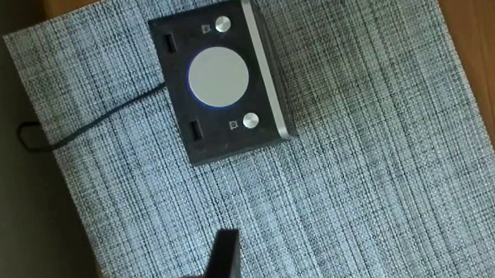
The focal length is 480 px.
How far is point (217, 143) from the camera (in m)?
0.321
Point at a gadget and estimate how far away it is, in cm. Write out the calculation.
Pixel: (178, 93)
Edges: (200, 7), (242, 153)
Size in pixels = √((242 - 200)² + (153 - 7)²) = 152 px
Real size ≈ 10.0 cm
Depth = focal length × real size / size in pixels = 480 × 10.0 / 152 = 31.6 cm
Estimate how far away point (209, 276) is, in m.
0.126
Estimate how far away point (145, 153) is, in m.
0.381
